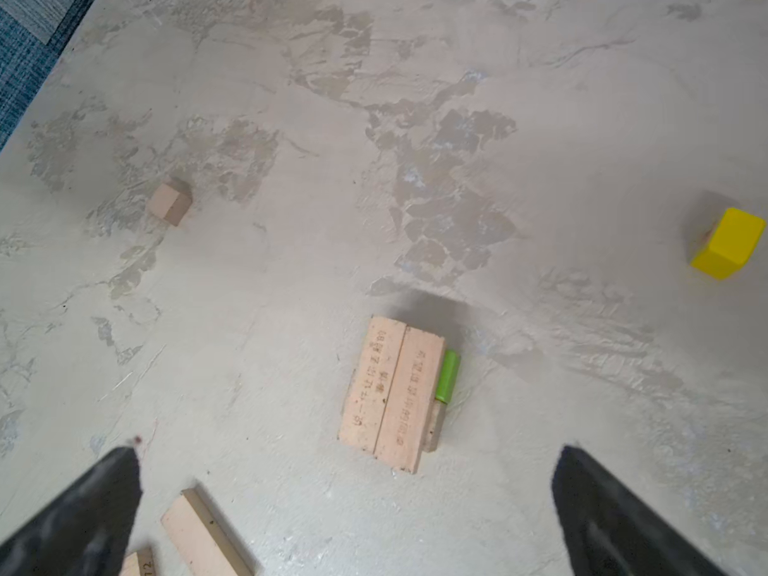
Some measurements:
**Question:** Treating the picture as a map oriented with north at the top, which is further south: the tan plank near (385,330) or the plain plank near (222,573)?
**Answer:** the plain plank

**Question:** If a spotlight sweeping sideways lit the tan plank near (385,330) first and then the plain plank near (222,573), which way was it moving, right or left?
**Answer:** left

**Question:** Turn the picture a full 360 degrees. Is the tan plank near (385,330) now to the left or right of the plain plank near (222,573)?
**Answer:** right

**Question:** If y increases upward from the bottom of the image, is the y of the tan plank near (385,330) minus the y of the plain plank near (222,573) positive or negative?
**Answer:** positive

